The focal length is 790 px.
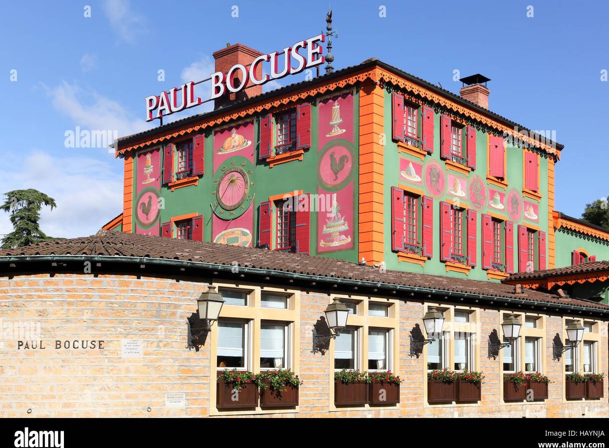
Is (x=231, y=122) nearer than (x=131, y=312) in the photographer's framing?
No

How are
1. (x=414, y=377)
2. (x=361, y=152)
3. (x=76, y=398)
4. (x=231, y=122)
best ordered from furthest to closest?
(x=231, y=122), (x=361, y=152), (x=414, y=377), (x=76, y=398)

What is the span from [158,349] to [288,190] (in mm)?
11662

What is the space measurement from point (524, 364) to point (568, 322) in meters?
2.88

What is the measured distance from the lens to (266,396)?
51.6 ft

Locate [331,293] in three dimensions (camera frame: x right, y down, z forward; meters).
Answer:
(0.61, 1.54, 17.54)

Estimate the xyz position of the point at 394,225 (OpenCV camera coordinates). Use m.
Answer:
(2.65, 0.06, 23.28)

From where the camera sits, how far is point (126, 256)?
13932 millimetres

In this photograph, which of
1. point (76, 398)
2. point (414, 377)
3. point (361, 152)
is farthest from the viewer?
point (361, 152)

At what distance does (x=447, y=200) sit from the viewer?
25708mm

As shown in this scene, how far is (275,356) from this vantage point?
54.2ft

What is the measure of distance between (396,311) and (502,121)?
40.4 feet

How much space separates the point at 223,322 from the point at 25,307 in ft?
12.2

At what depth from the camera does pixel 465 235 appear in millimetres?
26388

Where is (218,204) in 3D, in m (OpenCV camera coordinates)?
(-2.99, -0.67, 27.54)

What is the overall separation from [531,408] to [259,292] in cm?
1118

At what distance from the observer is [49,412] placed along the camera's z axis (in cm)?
1352

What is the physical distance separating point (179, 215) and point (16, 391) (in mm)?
15465

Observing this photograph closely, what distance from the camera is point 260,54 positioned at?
29.9m

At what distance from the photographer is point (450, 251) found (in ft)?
83.6

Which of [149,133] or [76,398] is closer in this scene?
[76,398]

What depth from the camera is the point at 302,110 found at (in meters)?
25.1
